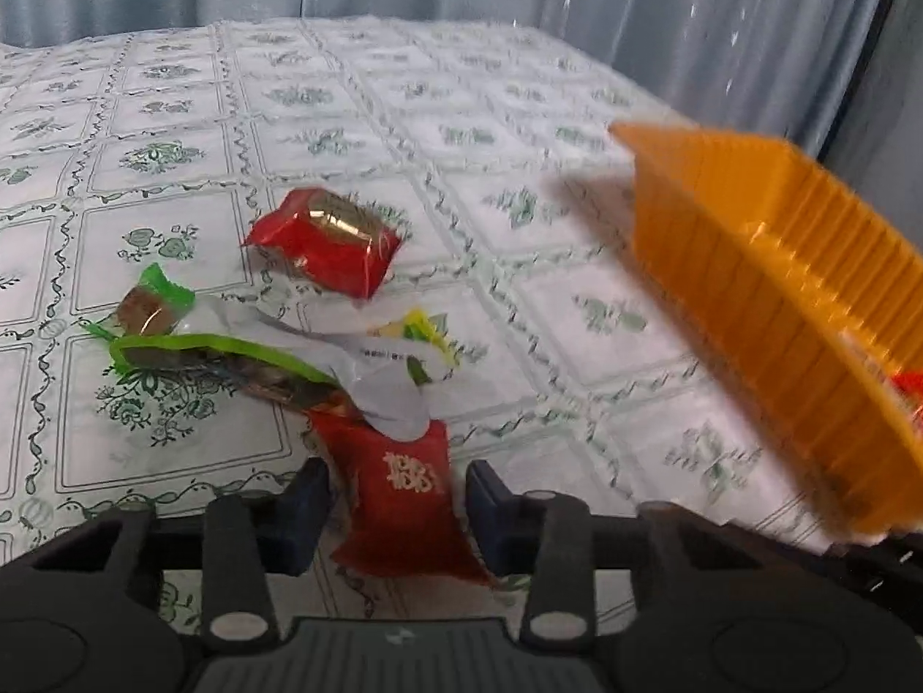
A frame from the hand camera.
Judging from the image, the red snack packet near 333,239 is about 0.05 m long.
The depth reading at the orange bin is 0.19 m.
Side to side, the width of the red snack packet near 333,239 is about 0.04 m.
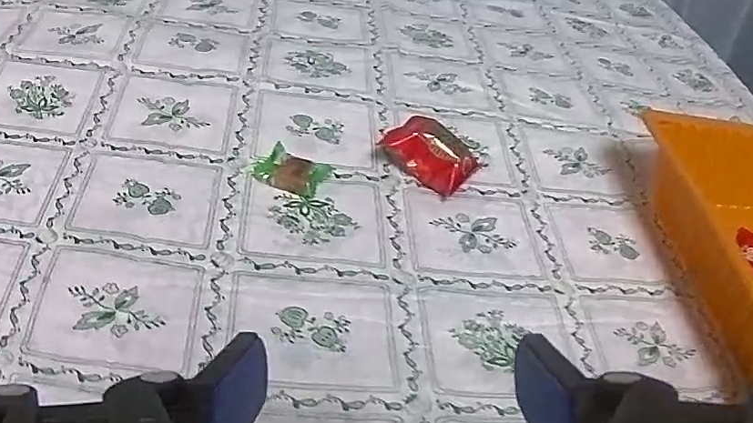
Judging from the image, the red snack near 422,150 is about 0.06 m long.
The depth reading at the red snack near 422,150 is 0.45 m.
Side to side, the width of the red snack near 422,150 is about 0.04 m.
